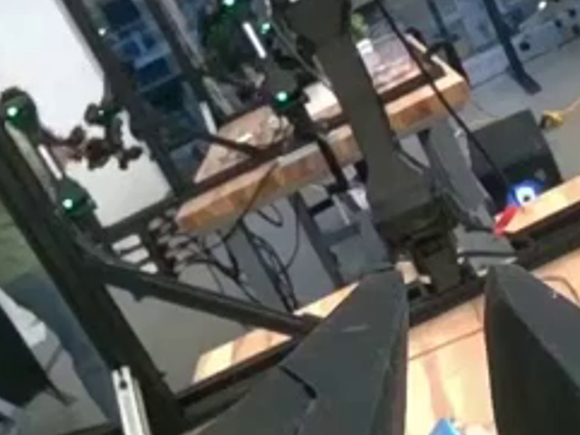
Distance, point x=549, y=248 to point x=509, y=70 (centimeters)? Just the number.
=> 401.1
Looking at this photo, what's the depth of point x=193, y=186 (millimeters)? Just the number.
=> 2122
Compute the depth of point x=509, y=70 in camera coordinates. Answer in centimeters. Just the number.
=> 461.6
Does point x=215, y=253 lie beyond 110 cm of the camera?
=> yes
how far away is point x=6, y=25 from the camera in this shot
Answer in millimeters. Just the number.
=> 3890
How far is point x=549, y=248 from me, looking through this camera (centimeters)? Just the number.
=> 85.7
